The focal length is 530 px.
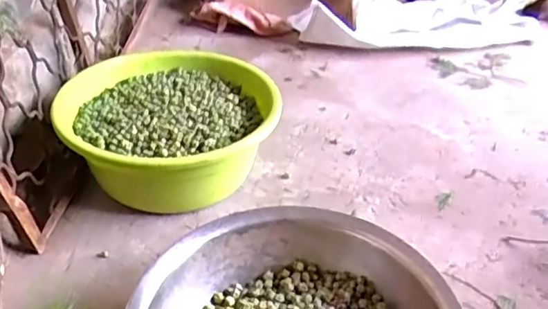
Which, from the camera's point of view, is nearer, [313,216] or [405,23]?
[313,216]

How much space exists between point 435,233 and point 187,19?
1.080m

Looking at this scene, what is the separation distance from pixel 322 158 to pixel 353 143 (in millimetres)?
110

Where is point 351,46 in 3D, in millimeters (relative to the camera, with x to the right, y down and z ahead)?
(251, -351, 1718)

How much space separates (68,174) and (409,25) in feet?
4.042

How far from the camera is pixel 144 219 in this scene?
102.0cm

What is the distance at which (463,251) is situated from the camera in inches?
39.32

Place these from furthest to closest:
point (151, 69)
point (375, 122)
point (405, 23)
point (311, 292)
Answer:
point (405, 23) > point (375, 122) > point (151, 69) > point (311, 292)

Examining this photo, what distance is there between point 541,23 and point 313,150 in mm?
1214

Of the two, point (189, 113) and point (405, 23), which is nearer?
point (189, 113)

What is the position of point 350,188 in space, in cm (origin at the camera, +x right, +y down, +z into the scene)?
(16.3, 7.2, 112.7)

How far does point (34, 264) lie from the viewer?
928 mm

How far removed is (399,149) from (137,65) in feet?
2.132

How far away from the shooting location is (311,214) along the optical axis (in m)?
0.861

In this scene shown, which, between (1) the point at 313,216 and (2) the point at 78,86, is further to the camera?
(2) the point at 78,86

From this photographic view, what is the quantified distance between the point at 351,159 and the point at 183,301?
58.4cm

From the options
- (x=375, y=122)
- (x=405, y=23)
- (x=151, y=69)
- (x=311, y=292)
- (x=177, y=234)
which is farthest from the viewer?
(x=405, y=23)

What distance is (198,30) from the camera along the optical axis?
171.9 cm

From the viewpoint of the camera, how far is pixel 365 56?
1708 mm

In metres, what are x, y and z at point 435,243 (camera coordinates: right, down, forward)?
(0.313, 0.172, 1.022)

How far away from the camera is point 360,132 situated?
1.310 m

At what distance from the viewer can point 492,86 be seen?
5.160 ft

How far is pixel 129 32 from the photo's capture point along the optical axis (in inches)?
64.53
